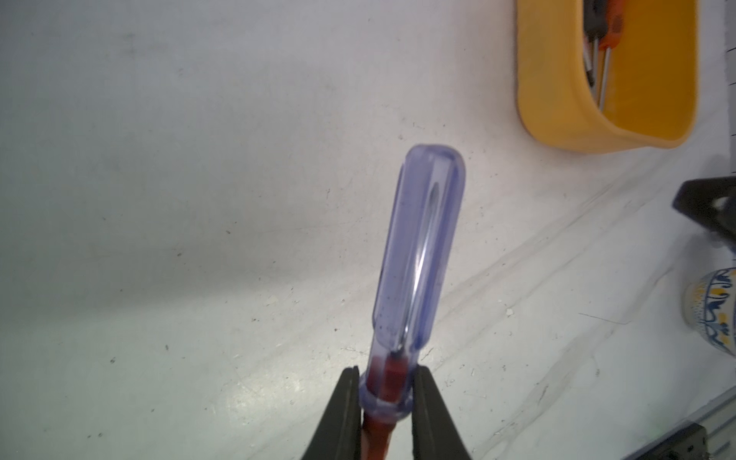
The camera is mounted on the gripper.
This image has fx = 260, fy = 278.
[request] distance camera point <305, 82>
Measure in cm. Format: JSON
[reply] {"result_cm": 17.4}
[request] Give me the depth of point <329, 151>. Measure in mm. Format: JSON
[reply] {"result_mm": 180}
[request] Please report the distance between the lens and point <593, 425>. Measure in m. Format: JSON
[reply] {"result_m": 0.279}
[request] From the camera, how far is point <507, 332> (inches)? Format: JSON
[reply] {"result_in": 9.3}
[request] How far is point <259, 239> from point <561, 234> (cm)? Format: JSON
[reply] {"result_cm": 28.0}
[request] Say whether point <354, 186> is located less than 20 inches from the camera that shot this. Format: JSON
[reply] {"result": true}
